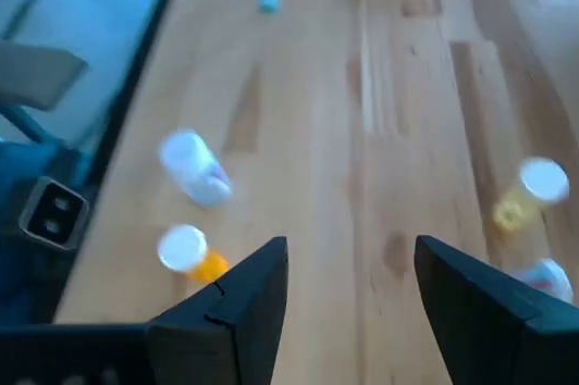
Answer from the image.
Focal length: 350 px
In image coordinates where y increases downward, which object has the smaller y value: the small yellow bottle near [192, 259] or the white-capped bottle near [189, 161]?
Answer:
The white-capped bottle
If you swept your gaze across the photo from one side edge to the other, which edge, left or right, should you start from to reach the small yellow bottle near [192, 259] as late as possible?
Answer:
Right
